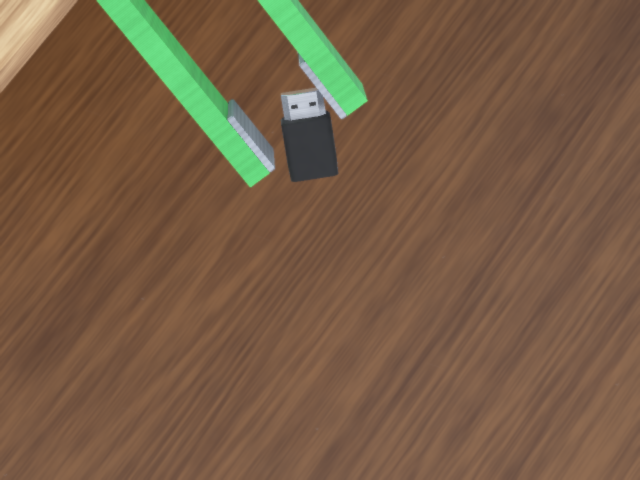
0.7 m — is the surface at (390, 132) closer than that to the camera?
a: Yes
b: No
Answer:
b
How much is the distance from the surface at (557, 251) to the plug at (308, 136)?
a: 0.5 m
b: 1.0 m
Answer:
b
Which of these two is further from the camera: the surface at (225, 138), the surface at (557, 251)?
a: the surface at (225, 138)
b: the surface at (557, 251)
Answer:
b
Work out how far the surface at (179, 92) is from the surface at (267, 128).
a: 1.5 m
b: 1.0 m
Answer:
b
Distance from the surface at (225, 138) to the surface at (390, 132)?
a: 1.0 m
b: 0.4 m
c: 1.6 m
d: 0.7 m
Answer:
a
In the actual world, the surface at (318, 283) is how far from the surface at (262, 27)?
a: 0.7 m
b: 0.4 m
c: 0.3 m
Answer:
c
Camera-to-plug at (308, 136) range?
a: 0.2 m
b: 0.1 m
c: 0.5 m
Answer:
c
